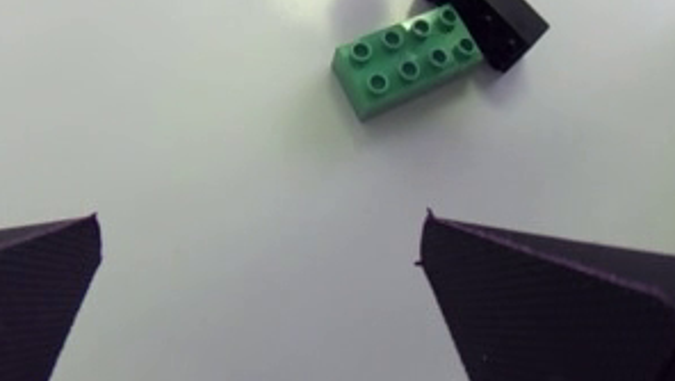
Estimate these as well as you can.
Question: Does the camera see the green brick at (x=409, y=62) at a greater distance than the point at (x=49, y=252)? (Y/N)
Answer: Y

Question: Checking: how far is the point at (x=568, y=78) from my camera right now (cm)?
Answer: about 25.7cm

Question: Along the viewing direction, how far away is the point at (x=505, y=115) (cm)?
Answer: about 24.7cm

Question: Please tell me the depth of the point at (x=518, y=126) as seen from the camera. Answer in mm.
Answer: about 247mm

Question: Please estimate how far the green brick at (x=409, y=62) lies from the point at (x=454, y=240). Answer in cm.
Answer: about 13.8cm

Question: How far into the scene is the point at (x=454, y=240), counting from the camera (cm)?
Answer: about 9.8cm

